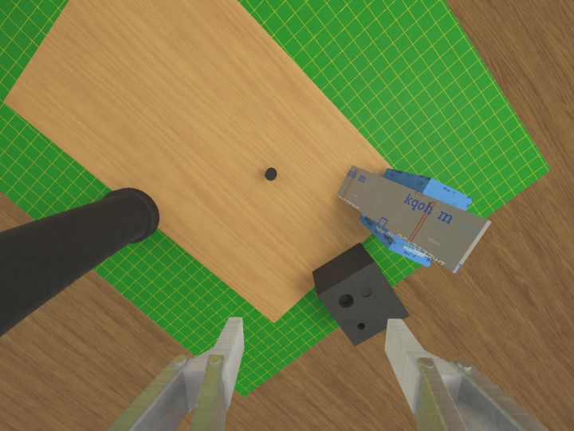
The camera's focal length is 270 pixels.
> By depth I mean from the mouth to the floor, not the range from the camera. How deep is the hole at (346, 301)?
1.7 cm.
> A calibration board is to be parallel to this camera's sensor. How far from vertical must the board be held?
75 degrees.
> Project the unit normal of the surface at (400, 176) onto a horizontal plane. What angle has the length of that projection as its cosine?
0 degrees.
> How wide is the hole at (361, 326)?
1.2 cm.
